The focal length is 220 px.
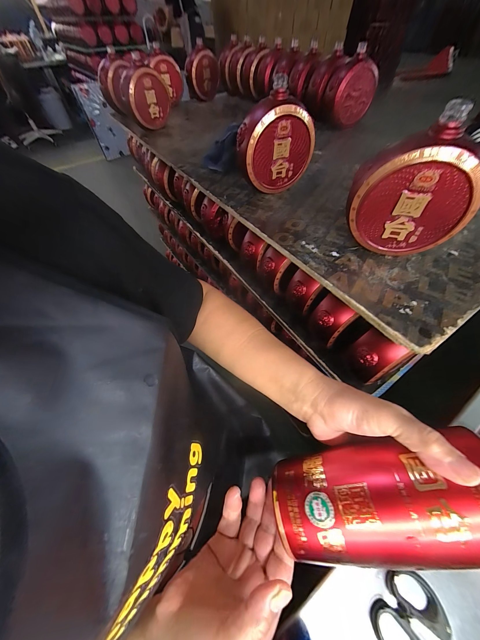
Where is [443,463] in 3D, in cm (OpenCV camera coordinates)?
(13.7, 9.7, 15.1)

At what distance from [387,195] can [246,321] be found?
0.753ft

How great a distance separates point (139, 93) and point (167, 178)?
257mm

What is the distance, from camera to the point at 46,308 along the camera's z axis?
127 mm

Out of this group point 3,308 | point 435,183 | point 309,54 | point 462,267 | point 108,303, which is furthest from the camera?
point 309,54

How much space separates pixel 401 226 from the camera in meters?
0.291

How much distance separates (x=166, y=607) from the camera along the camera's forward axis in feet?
0.590

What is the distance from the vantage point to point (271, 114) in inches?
13.47

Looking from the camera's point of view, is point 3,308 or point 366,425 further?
point 366,425

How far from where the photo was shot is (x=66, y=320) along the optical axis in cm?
13.4

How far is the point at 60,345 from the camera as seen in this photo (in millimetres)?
131

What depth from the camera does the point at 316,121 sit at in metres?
0.715

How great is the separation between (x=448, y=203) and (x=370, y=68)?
612mm

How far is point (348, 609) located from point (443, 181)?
444 millimetres

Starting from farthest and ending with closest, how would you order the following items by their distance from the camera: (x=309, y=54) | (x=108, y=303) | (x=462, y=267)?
(x=309, y=54), (x=462, y=267), (x=108, y=303)

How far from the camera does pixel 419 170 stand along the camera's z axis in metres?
0.244

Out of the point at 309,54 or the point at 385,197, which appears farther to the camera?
the point at 309,54

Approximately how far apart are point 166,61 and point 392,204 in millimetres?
1044

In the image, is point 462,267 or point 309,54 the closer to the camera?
point 462,267

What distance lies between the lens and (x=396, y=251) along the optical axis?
1.049 ft

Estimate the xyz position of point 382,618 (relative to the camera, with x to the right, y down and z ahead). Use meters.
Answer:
(0.132, 0.276, 0.208)

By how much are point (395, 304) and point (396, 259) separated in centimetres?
9.0

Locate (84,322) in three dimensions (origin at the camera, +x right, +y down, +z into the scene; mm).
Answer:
(-97, 2, 140)
